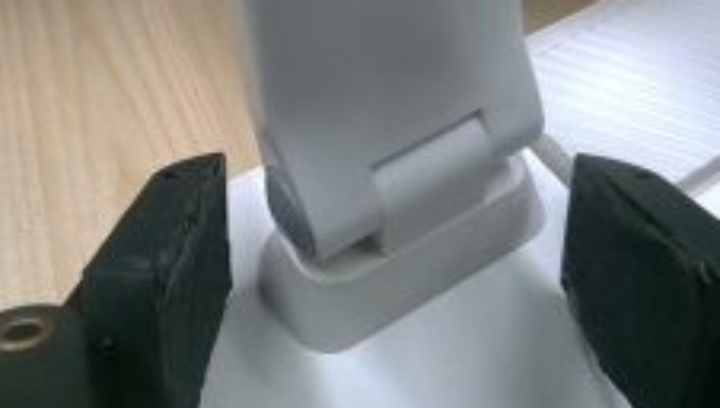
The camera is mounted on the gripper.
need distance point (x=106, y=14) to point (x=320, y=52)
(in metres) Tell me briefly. The segment joining point (x=106, y=14) and point (x=320, y=52) has a length of 0.128 m.
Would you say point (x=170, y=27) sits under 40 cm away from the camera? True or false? true
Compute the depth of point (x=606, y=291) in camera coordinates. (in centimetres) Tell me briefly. From where the picture was taken, point (x=606, y=291) is about 8.4 cm away.
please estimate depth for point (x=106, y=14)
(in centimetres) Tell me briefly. The range from the camera to point (x=106, y=14) is 17.6 cm.
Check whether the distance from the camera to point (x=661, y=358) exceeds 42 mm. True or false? true
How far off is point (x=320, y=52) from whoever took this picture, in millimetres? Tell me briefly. Relative to the camera, point (x=320, y=52) sits at a depth of 70 mm.
